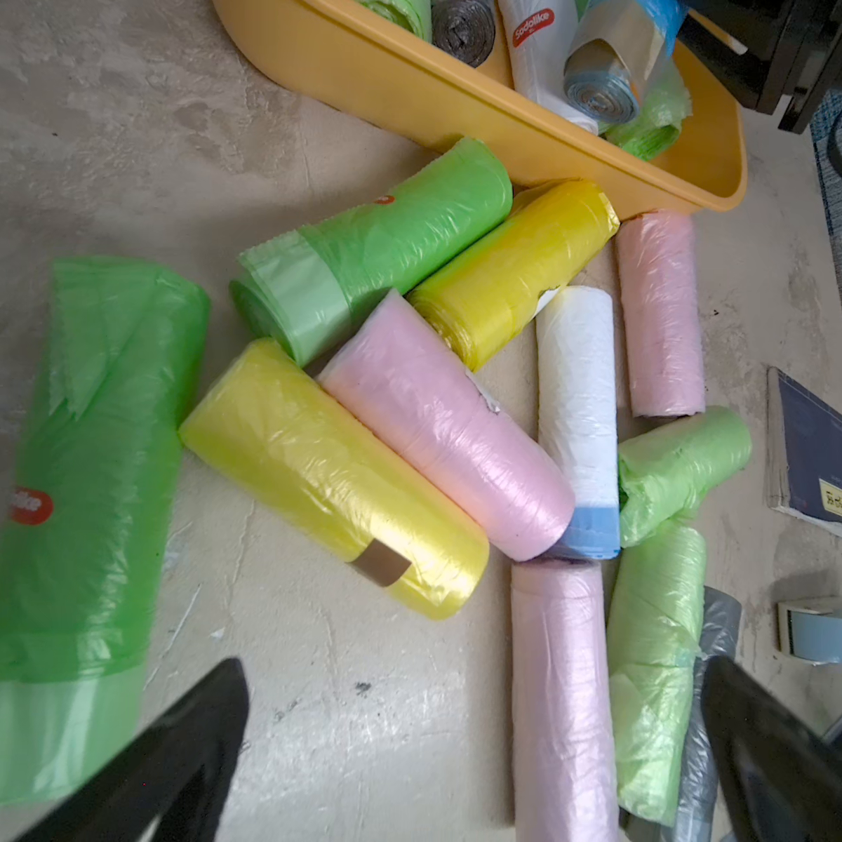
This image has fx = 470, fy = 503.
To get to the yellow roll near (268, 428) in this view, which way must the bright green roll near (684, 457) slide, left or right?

Left

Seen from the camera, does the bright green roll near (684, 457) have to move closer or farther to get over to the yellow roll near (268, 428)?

Closer

